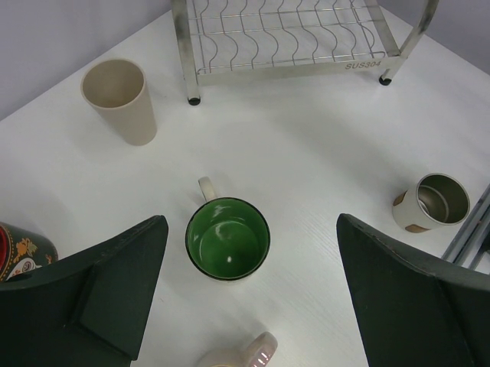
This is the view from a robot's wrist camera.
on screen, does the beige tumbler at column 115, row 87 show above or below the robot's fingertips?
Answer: In the image, the beige tumbler at column 115, row 87 is above the robot's fingertips.
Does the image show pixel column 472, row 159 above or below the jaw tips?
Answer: Pixel column 472, row 159 appears above the jaw tips in the image.
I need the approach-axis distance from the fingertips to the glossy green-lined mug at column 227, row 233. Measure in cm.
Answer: 15.6 centimeters forward.
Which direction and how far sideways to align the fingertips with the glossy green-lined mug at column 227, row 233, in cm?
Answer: Around 3.6 centimeters left.
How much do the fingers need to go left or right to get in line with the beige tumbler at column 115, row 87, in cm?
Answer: Something like 21.1 centimeters left.
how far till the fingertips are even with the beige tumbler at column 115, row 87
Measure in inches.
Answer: That'd be 12.8 inches.
